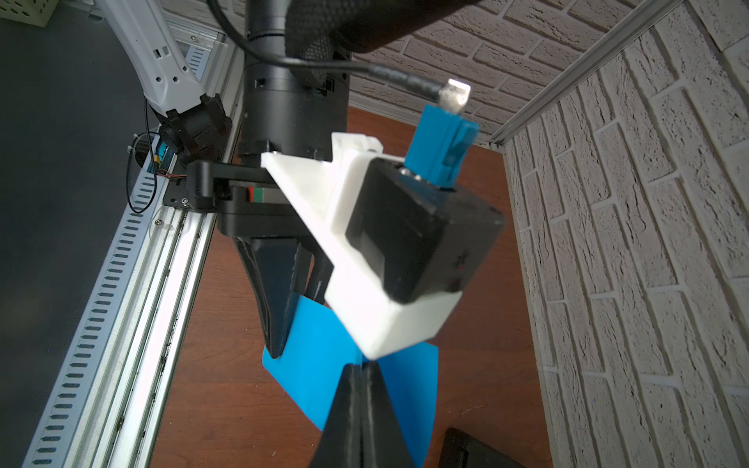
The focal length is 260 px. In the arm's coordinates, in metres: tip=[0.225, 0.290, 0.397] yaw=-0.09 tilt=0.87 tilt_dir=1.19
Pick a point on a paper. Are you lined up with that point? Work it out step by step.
Paper: pixel (299, 365)
Spot straight below the gripper: (337, 367)
Error right in the image ≈ -0.016 m
Error up in the image ≈ -0.001 m
Image right, in the arm's axes = (cos(yaw), sin(yaw)) = (cos(-0.09), sin(-0.09)) = (0.996, -0.090)
Image up, in the arm's axes = (-sin(yaw), cos(yaw)) = (0.090, 0.996)
Move = error right · image right + error up · image up = -0.016 · (0.996, -0.090) + (-0.001) · (0.090, 0.996) = (-0.016, 0.000) m
Target = tip + move = (0.225, 0.290) + (-0.016, 0.000) = (0.209, 0.290) m
Length of the move = √((-0.016)² + 0.000²) = 0.016 m
Lined up (within 0.02 m)? 0.016 < 0.02, so yes
